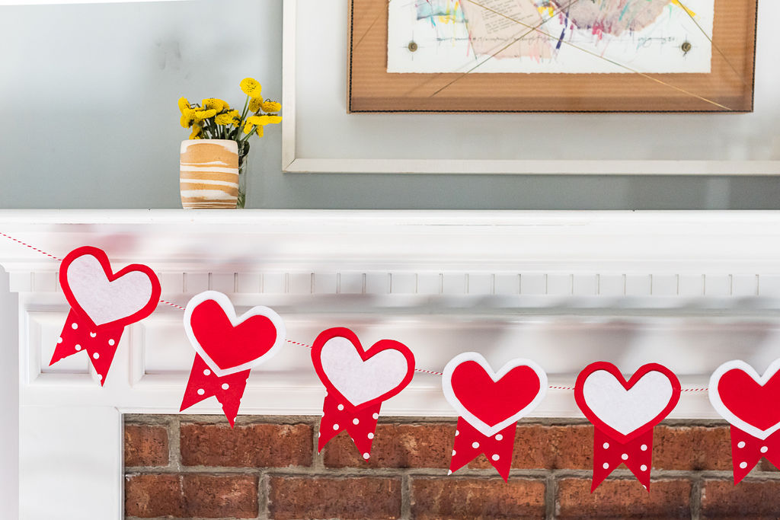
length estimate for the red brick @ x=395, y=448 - 18.9 centimeters
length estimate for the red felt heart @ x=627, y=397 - 13.7 centimeters
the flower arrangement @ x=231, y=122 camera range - 96.4 centimeters
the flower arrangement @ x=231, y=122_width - 13.9 centimeters
